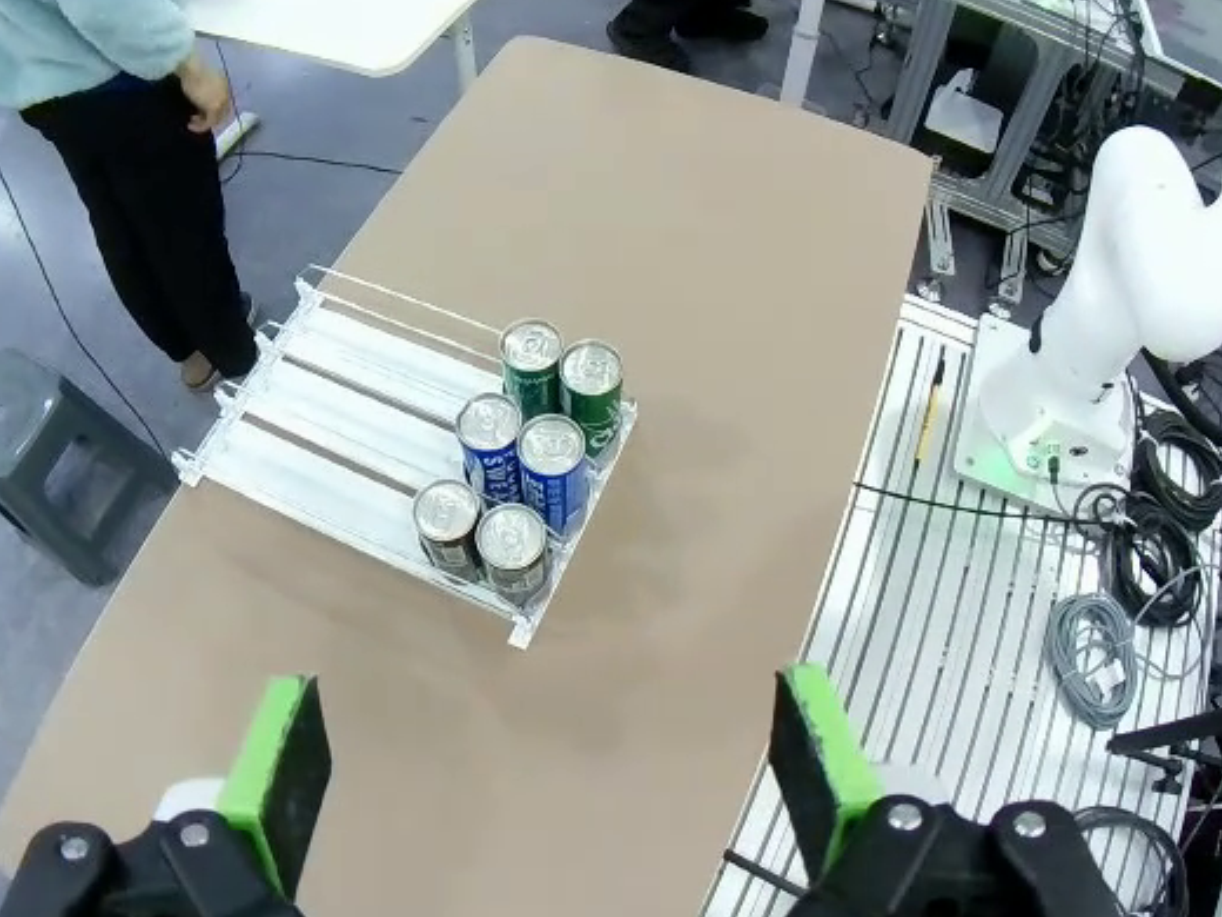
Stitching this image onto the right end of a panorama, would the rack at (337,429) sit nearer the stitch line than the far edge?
yes
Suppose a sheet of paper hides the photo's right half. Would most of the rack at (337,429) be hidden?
no
